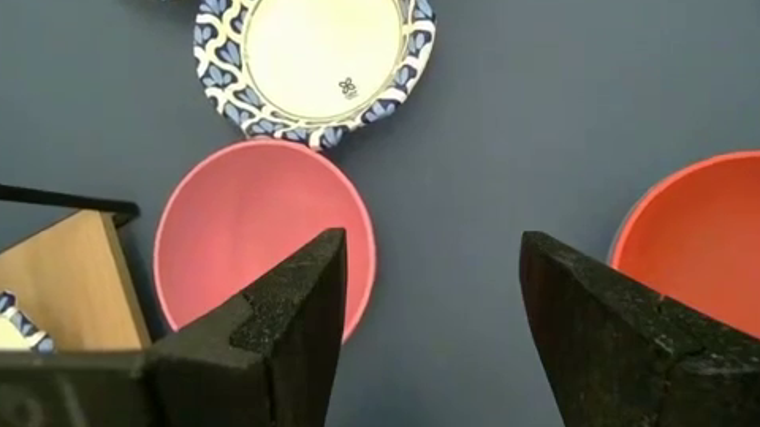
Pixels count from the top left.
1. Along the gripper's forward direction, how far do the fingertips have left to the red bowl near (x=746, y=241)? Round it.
17 cm
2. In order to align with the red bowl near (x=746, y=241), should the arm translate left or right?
right
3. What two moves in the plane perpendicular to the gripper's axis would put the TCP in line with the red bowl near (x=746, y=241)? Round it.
21 cm to the right and 9 cm down
